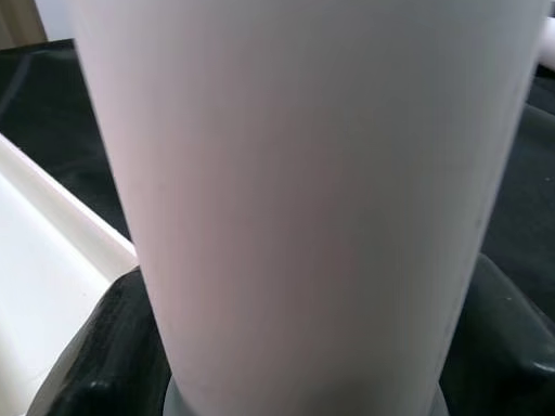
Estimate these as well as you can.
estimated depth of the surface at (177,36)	3.9 centimeters.
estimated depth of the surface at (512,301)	6.6 centimeters.
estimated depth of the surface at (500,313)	6.4 centimeters.
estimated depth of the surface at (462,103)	4.1 centimeters.
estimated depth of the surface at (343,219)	4.4 centimeters.
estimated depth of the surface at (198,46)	3.9 centimeters.
